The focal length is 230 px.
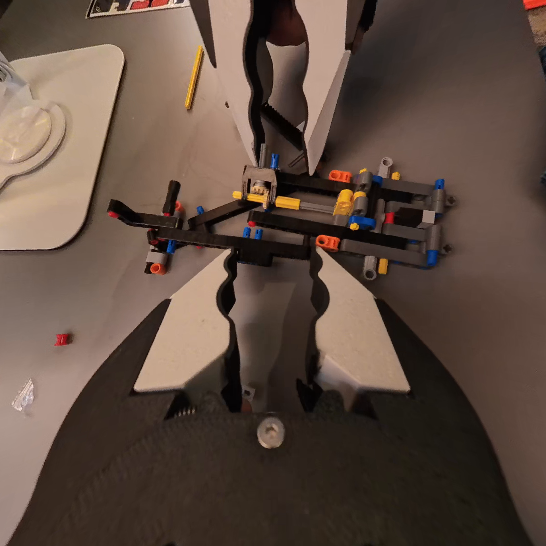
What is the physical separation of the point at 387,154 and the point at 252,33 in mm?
113

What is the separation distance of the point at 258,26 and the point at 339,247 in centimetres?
13.2

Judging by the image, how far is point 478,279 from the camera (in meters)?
0.138

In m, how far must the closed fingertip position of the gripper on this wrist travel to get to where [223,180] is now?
0.078

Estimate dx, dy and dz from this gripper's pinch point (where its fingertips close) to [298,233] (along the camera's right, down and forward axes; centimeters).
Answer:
(1.7, -1.1, 0.2)

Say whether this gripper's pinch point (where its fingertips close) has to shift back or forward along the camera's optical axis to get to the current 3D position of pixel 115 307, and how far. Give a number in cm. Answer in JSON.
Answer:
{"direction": "forward", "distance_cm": 2.0}

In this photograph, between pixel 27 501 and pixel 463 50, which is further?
pixel 463 50

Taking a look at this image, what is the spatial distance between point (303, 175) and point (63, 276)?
0.670 feet

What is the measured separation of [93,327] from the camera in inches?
6.69

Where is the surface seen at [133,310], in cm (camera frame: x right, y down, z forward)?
(-10.3, 2.7, 16.9)

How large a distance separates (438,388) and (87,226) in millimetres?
250

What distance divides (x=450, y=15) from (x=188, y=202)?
261mm

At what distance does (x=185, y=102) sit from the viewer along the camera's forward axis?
0.666 ft

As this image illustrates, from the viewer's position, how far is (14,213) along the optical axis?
204 millimetres

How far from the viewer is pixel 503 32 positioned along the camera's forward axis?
0.174 meters

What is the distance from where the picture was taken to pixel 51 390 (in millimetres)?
163

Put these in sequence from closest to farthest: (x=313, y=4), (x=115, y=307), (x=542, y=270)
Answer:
(x=313, y=4) < (x=542, y=270) < (x=115, y=307)

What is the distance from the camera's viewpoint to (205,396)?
5.9 centimetres

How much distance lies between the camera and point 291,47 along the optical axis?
0.204 m

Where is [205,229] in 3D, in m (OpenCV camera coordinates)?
(-0.049, -0.032, 0.168)

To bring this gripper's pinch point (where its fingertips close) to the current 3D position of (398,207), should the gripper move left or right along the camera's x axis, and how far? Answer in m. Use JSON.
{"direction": "right", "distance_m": 0.081}

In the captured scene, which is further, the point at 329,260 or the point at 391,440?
the point at 329,260

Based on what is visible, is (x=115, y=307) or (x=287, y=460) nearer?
(x=287, y=460)

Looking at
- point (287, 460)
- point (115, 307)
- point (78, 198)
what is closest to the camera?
point (287, 460)

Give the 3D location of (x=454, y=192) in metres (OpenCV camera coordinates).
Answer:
(0.121, -0.054, 0.153)

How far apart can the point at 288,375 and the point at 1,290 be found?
245mm

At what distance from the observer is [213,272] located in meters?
0.108
